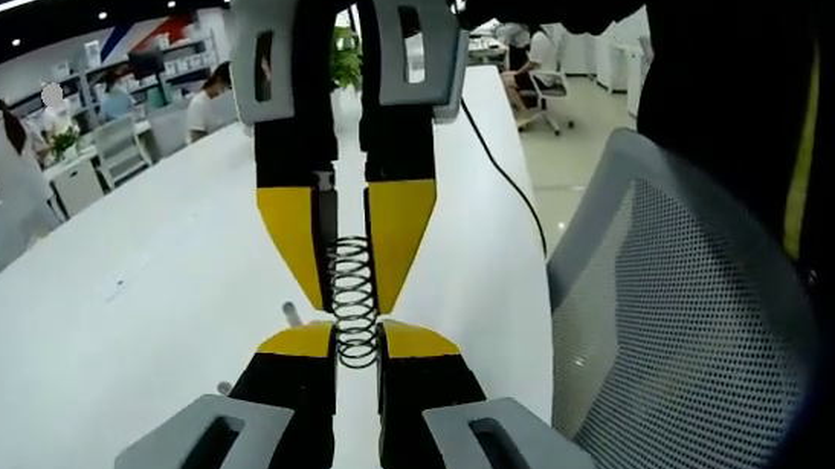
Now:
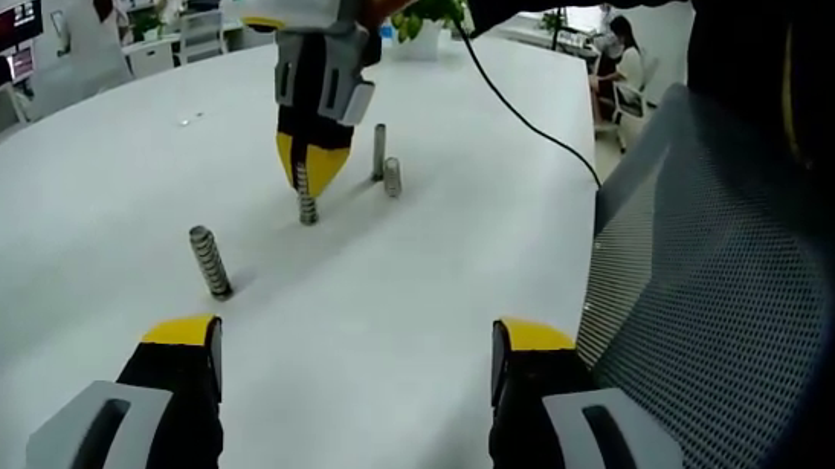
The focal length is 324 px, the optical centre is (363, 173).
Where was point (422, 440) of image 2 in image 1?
out of view
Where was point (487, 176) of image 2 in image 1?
[422, 299]
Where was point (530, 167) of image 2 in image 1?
[467, 264]
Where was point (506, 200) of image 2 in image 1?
[448, 328]
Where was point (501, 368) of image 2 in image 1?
on the gripper
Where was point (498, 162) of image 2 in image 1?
[431, 272]
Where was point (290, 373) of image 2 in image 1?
out of view
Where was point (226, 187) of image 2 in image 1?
[166, 384]
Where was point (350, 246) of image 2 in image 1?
hidden
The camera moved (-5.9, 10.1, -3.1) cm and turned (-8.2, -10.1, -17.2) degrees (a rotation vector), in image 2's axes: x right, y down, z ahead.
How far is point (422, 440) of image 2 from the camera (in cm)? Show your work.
Match in image 1: out of view, so can't triangulate
Depth by eye ≈ 12.0 cm
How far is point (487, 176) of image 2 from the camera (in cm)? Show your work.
Match in image 1: (422, 299)
Lens distortion: too large to triangulate
Depth by eye ≈ 34.4 cm
